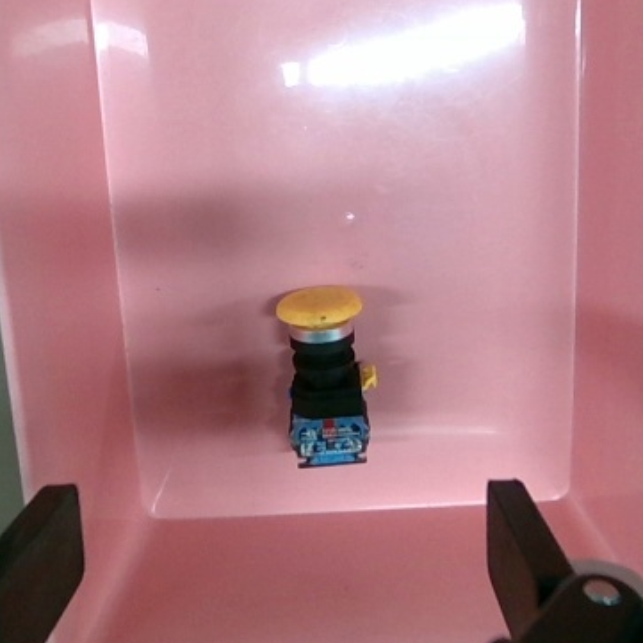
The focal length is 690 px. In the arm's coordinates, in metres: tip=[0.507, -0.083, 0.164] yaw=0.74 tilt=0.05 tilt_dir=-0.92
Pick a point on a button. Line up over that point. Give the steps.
Button: pixel (321, 380)
Spot straight below the gripper: (302, 330)
Offset right in the image ≈ 0.008 m
Offset up in the image ≈ -0.026 m
Image right, in the arm's axes = (cos(yaw), sin(yaw)) = (cos(0.74), sin(0.74)) = (0.738, 0.674)
Image up, in the arm's axes = (-sin(yaw), cos(yaw)) = (-0.674, 0.738)
Move = offset right * image right + offset up * image up = 0.008 * (0.738, 0.674) + (-0.026) * (-0.674, 0.738) = (0.023, -0.014) m
New position = tip + move = (0.507, -0.083) + (0.023, -0.014) = (0.530, -0.097) m
Length of the move = sqrt(0.023^2 + (-0.014)^2) = 0.027 m
Lined up already (within 0.02 m)? 0.027 >= 0.02, so no
